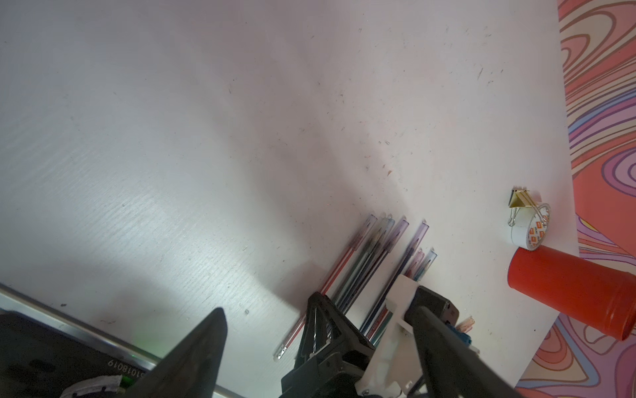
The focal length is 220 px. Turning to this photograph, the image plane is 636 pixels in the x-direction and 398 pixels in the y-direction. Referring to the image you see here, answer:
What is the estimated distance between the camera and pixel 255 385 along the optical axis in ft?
0.842

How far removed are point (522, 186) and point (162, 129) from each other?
577 mm

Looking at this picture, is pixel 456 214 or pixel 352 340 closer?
pixel 352 340

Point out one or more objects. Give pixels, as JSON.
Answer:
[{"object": "tape roll", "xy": [532, 231]}]

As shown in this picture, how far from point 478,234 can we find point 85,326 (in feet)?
1.710

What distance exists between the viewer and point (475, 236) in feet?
1.288

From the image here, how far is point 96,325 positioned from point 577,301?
66.5cm

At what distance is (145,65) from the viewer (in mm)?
162

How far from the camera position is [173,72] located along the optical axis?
0.557 ft

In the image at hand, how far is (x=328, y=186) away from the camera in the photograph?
0.246 m

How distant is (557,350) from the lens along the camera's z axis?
673 millimetres

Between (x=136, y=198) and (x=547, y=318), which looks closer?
(x=136, y=198)

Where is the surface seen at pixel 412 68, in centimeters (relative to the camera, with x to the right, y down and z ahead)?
(11.1, -14.1, 26.4)

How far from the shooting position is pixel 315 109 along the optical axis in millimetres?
223

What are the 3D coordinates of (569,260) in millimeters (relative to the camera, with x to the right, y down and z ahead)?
(471, 114, 417)

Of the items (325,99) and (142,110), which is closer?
(142,110)

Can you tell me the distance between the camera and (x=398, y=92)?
262 millimetres

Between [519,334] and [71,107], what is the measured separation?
891 mm
